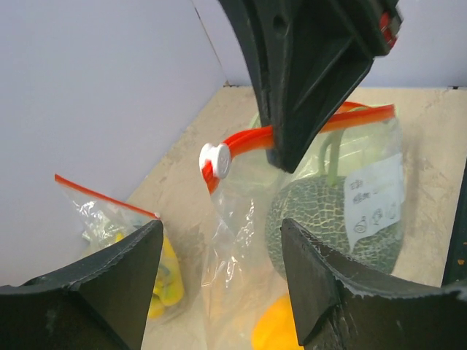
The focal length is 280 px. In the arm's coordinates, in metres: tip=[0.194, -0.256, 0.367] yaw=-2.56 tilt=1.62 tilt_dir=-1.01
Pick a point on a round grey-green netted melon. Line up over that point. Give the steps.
Round grey-green netted melon: at (311, 200)
Where the gripper would land: below the picture
Gap right in the picture ~ 0.045 m
Gap up in the picture ~ 0.058 m
Picture right, in the arm's axes = (cos(yaw), sin(yaw)) = (cos(-2.56), sin(-2.56)) = (-0.836, -0.549)
Picture up, in the arm's axes = (-sin(yaw), cos(yaw)) = (0.549, -0.836)
Move = gap right * picture right + gap up * picture up = 0.045 * (-0.836, -0.549) + 0.058 * (0.549, -0.836) = (-0.006, -0.073) m
New position = tip + move = (0.194, -0.256) + (-0.006, -0.073) = (0.188, -0.329) m
Distance to move = sqrt((-0.006)**2 + (-0.073)**2) = 0.073 m
Lined up before moving (within 0.02 m)? 0.073 >= 0.02, so no
